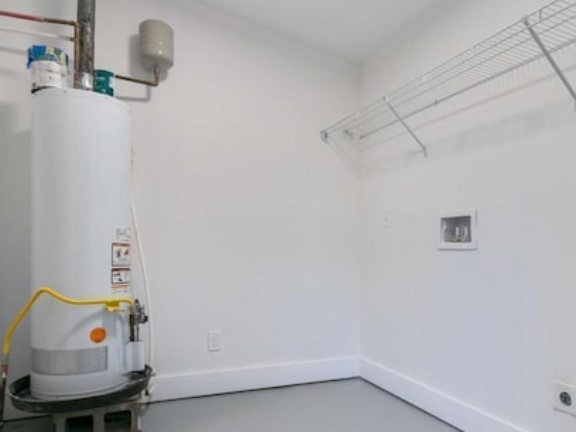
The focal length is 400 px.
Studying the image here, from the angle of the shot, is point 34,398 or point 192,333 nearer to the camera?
point 34,398

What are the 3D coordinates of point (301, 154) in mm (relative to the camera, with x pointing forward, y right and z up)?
(2766, 102, 414)

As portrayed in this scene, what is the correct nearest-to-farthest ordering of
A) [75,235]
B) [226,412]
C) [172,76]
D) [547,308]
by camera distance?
[547,308], [75,235], [226,412], [172,76]

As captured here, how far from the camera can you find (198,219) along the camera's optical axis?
249 centimetres

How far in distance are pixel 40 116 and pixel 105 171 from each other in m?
0.34

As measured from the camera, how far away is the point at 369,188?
2746mm

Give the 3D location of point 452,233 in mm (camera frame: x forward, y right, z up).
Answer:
(1997, 852, -94)

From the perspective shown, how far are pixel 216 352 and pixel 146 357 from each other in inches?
16.0

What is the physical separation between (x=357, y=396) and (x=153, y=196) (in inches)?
67.7

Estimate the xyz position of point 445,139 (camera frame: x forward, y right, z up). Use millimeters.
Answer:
(2057, 826, 396)

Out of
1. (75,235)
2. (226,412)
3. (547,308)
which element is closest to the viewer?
(547,308)

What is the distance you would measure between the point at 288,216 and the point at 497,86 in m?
1.43

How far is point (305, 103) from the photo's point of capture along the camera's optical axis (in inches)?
110

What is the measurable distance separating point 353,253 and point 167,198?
4.31 feet

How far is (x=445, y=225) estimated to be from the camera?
204cm

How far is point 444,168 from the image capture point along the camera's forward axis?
80.8 inches

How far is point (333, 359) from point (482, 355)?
3.78 feet

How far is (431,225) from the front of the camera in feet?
6.97

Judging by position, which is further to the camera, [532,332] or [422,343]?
[422,343]

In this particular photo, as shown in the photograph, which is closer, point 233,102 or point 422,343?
point 422,343

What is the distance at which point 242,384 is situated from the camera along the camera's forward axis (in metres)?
2.45

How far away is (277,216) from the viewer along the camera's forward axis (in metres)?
2.67

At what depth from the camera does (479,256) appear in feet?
5.87
